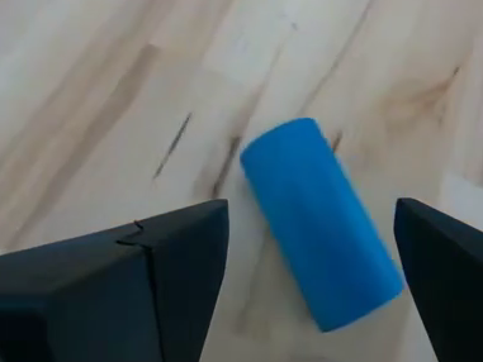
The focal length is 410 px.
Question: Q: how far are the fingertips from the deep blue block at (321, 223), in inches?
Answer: approx. 0.6 inches

